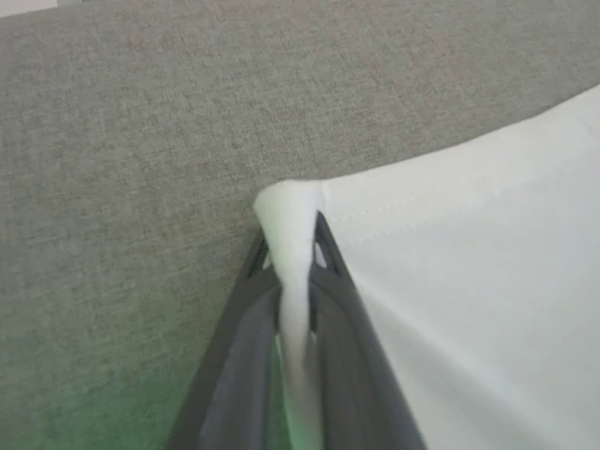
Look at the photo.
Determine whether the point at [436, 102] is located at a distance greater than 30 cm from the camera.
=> nope
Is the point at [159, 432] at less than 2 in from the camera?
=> nope
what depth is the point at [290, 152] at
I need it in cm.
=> It's about 10.1 cm away.
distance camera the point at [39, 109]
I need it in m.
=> It's roughly 0.092 m from the lens.
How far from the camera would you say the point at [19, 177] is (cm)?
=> Maybe 8.7 cm.
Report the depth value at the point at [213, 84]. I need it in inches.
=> I'd say 4.0 in.
